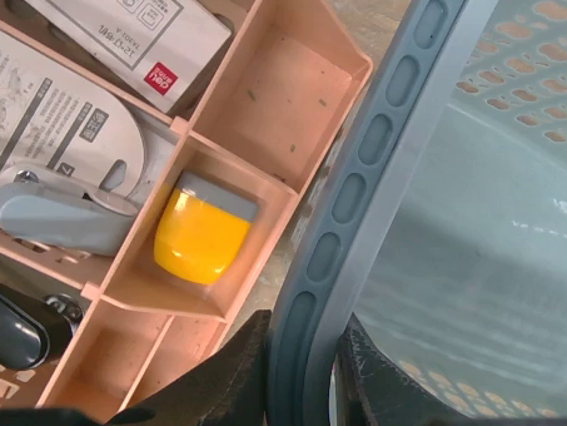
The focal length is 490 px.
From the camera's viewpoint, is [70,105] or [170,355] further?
[170,355]

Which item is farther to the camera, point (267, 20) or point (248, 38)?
point (267, 20)

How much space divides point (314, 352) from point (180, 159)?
0.479ft

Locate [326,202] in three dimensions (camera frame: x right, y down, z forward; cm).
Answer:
(1.0, -0.2, 11.0)

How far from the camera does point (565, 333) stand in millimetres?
326

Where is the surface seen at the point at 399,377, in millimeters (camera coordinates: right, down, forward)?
(22, 31, 88)

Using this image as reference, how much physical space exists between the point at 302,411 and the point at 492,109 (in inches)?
9.31

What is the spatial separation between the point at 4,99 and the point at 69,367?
133 mm

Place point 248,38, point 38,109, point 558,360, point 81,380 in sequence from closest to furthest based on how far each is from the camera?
point 248,38
point 38,109
point 81,380
point 558,360

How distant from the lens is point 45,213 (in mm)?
233

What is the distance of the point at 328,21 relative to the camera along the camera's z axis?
0.804ft

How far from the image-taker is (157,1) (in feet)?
0.837

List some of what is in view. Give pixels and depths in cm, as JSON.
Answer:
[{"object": "teal basket", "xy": [357, 189], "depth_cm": 11.0}]

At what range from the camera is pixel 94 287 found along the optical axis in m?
0.214

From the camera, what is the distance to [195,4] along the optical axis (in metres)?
0.257

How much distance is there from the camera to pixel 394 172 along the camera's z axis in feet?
0.354

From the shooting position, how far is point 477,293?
1.024 ft
